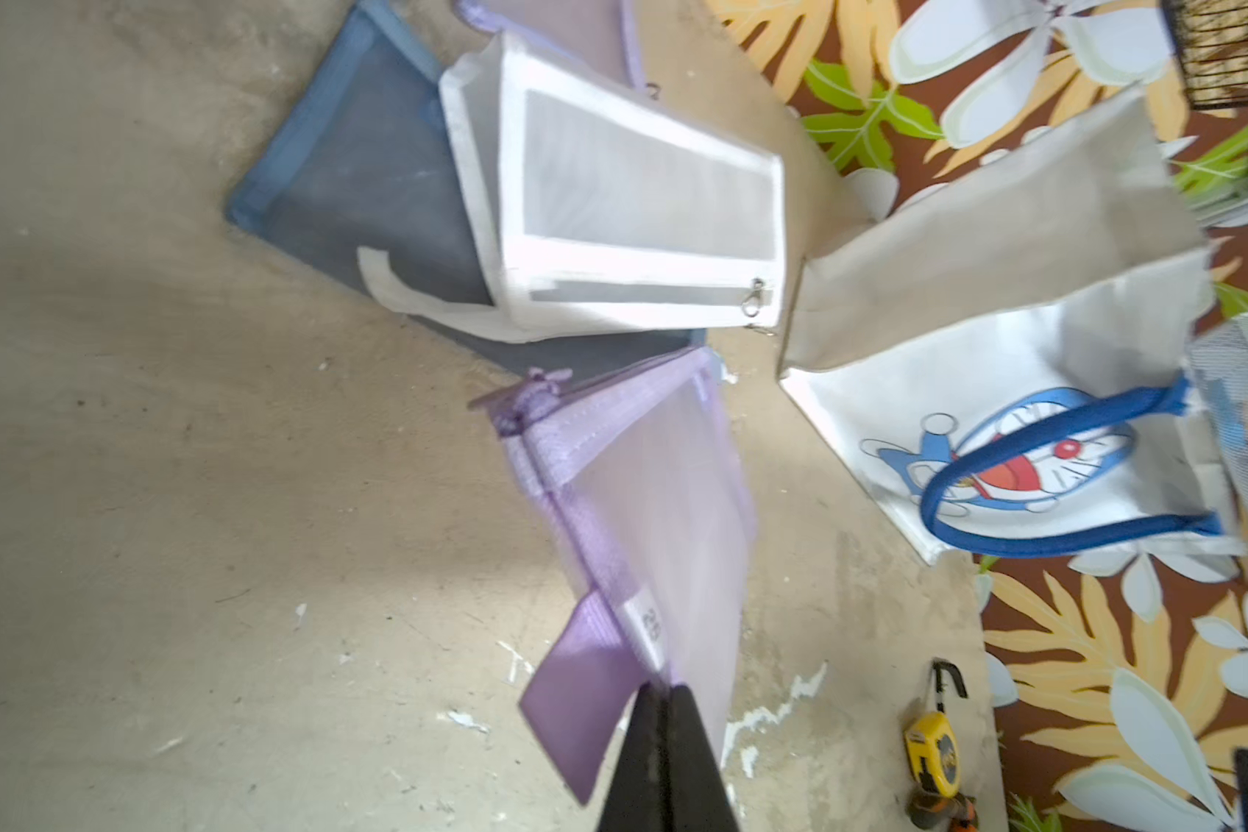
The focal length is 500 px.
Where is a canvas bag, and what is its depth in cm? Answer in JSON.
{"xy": [1016, 301], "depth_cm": 29.6}
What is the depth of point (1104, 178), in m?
0.307
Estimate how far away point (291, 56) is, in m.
0.183
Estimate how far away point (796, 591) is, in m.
0.354
